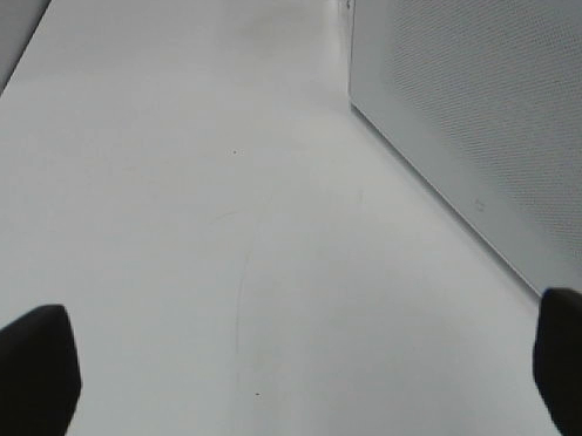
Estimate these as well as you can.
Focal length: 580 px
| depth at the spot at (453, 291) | 41.5 centimetres |
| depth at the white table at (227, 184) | 49.4 centimetres |
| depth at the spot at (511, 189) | 38.8 centimetres |
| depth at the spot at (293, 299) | 41.8 centimetres |
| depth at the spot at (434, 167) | 46.6 centimetres |
